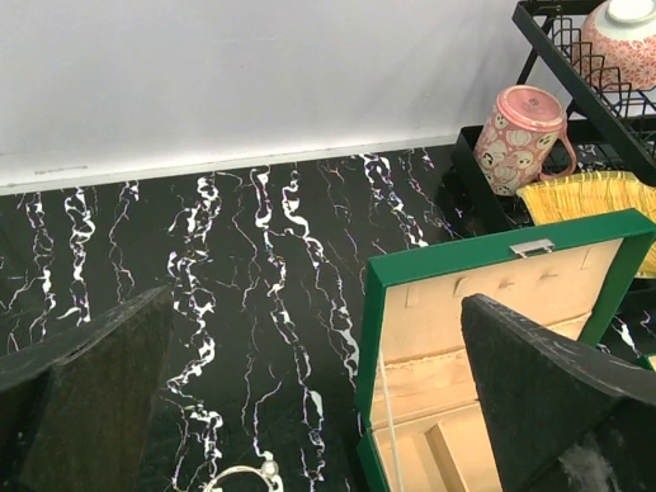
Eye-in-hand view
At what distance from the camera does the pink mug located at [524, 138] appear, in inches? Answer in a sentence. Answer: That's 22.9 in.
distance camera the box located at [425, 339]
I need it in inches. Tell me briefly. Answer: Somewhere near 16.0 in.
Which is at less depth: point [444, 259] or point [279, 327]? Answer in a sentence. Answer: It looks like point [444, 259] is nearer.
